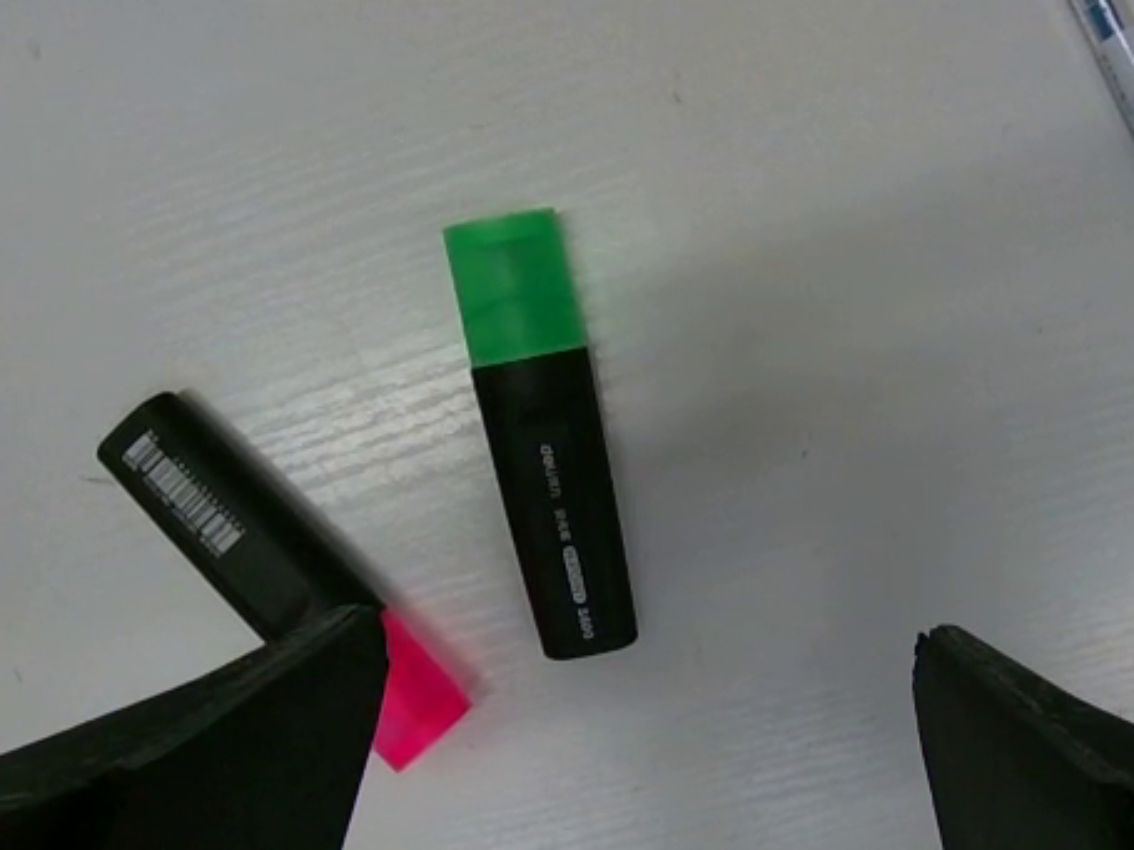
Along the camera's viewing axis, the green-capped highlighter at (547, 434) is 8.8 inches out.
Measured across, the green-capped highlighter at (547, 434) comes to 1.0 inches.
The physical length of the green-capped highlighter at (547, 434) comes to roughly 4.1 inches.
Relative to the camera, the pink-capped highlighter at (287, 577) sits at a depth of 9.0 inches.
